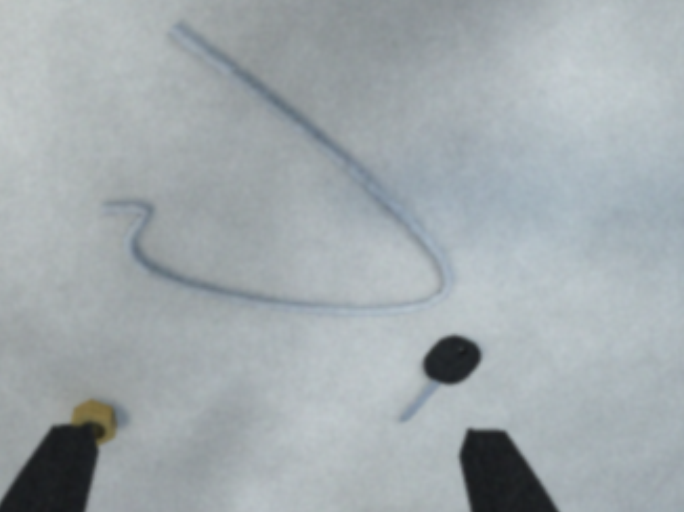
axial distance tip to the nut ... 9.7cm
approach-axis distance from the jaw tips to the key ... 11.2cm
side shift to align with the nut ... left by 8.3cm
